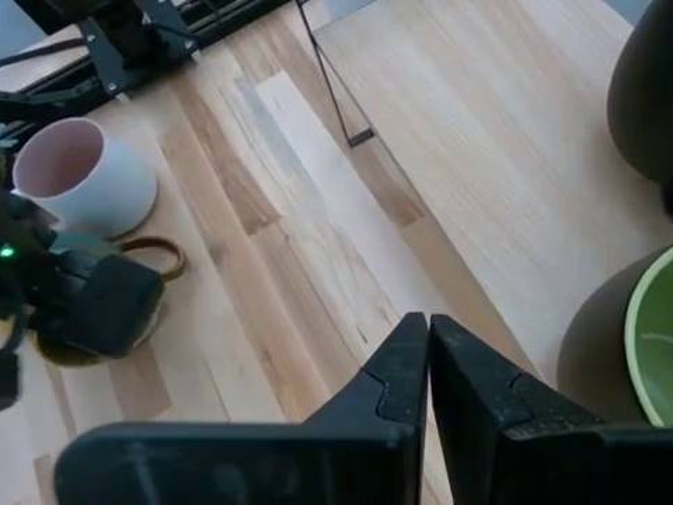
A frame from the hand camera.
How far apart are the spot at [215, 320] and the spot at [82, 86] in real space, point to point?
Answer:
approx. 39.1 cm
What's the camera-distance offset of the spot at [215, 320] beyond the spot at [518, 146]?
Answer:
approx. 17.8 cm
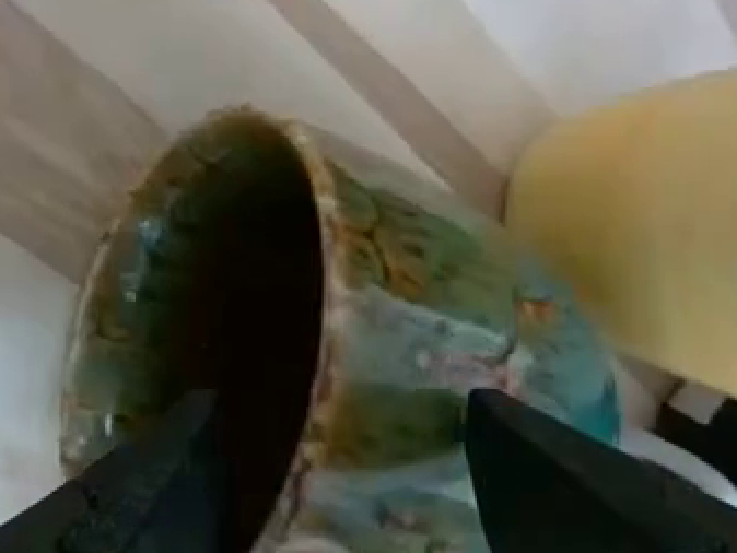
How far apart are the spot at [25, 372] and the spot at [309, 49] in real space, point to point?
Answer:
approx. 12.6 cm
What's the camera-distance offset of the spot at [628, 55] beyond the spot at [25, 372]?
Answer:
approx. 9.2 cm
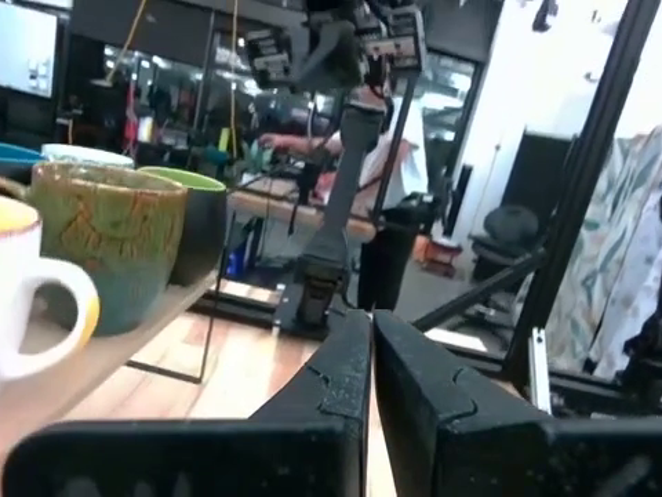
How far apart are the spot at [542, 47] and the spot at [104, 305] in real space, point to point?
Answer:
approx. 575.4 cm
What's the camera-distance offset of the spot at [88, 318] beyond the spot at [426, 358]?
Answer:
approx. 15.1 cm
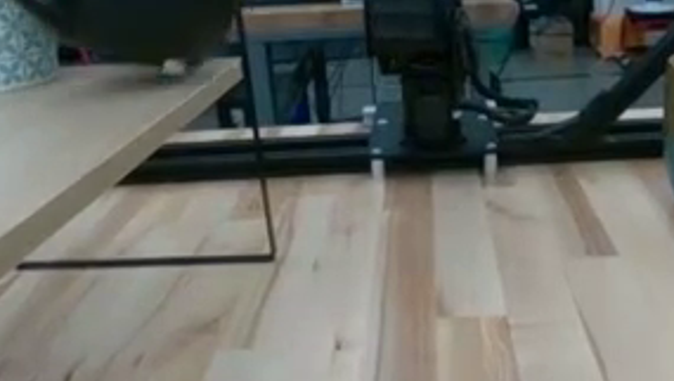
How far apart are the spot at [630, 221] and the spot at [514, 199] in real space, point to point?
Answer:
approx. 10.5 cm
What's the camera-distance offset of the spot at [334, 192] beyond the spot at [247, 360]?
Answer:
approx. 27.5 cm
